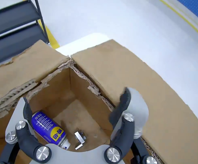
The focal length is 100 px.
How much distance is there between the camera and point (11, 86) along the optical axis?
0.422 feet

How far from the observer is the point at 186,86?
128.9cm

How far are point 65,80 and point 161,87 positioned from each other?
184 mm

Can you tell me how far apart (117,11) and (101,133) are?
6.185 ft

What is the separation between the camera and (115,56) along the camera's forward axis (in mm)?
194

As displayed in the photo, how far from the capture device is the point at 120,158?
2.19 inches

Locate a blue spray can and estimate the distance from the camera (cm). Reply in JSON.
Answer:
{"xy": [49, 129], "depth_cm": 20.2}

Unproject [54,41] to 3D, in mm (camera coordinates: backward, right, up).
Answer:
(-1180, -574, 508)

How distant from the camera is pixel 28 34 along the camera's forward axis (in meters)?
1.119

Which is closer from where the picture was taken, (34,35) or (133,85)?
(133,85)

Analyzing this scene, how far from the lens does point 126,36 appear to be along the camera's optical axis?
143.1 centimetres

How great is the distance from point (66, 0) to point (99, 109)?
2.009 meters

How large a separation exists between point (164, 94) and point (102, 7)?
186.8 cm

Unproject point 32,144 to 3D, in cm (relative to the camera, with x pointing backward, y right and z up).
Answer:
(-5.6, -4.5, -4.2)

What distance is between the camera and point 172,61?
55.37 inches

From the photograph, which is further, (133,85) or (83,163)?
(133,85)

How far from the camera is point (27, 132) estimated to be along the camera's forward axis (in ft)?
0.217

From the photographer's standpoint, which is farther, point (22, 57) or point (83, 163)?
point (22, 57)
